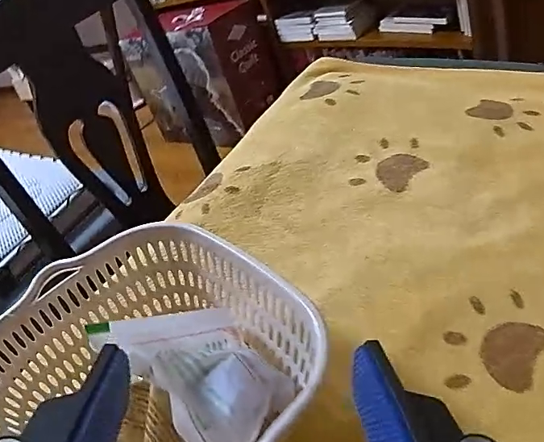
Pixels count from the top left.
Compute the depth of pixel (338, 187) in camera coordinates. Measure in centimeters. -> Around 37.4 centimeters.
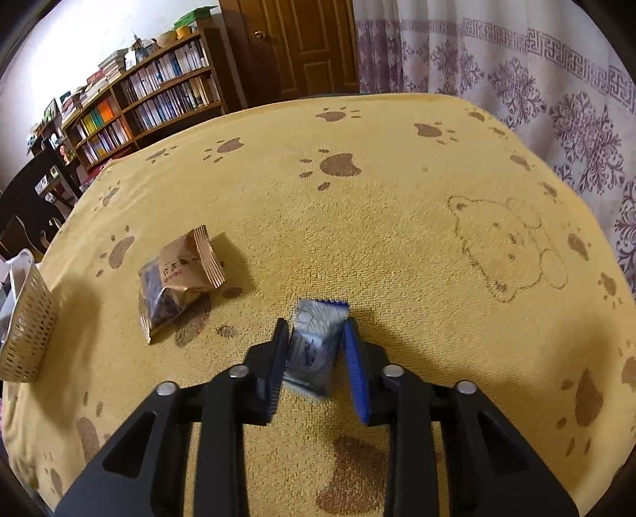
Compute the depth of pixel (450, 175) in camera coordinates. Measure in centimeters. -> Around 19.3 centimeters.
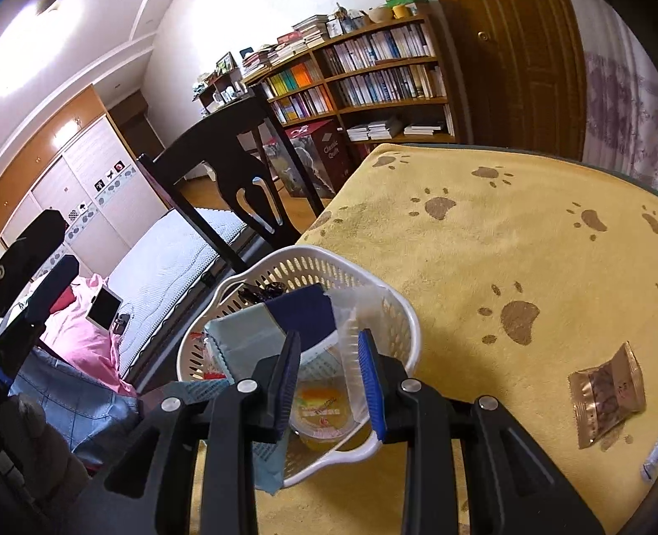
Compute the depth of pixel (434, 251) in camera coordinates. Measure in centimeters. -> Around 25.9 centimeters.
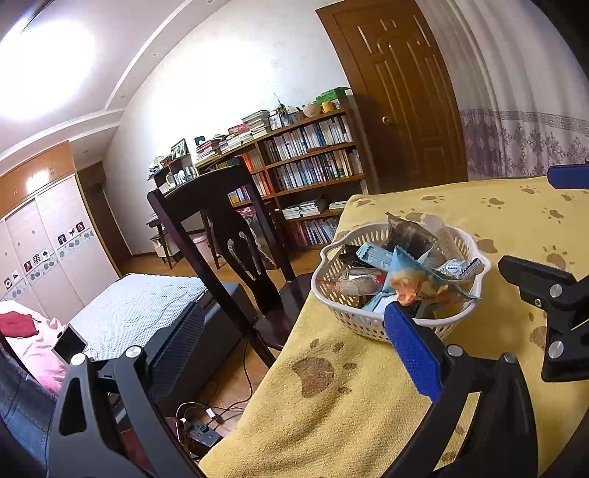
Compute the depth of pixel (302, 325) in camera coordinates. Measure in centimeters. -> Around 25.1 centimeters.
